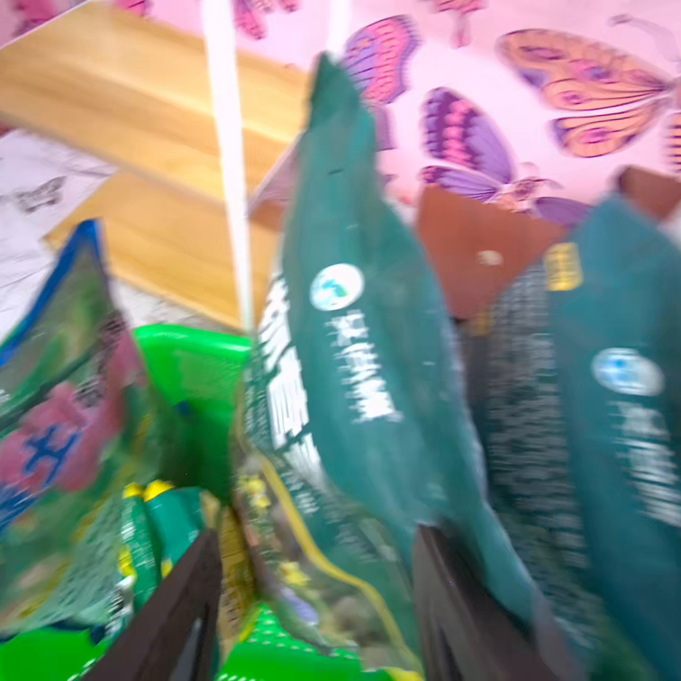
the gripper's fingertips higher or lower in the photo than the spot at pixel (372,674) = higher
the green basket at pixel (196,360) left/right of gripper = left
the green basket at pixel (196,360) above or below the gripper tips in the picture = above
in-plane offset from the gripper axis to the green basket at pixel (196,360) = 12.5 centimetres to the left, then 10.1 centimetres down
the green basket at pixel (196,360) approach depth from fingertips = 26.3 centimetres
